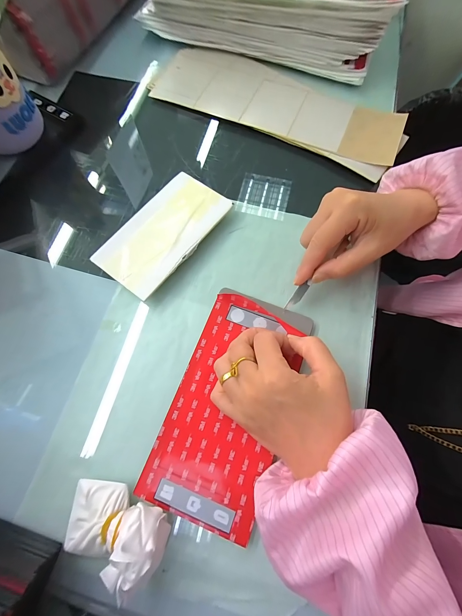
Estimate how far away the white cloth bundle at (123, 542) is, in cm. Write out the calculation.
Opposite edges: (73, 499), (161, 560)
True size ≈ 7.9 cm
Size in pixels = √((161 - 73)² + (560 - 499)²) = 107 px
Focal length ≈ 250 px
Distance = focal length × true size / size in pixels = 250 × 7.9 / 107 = 18.5 cm
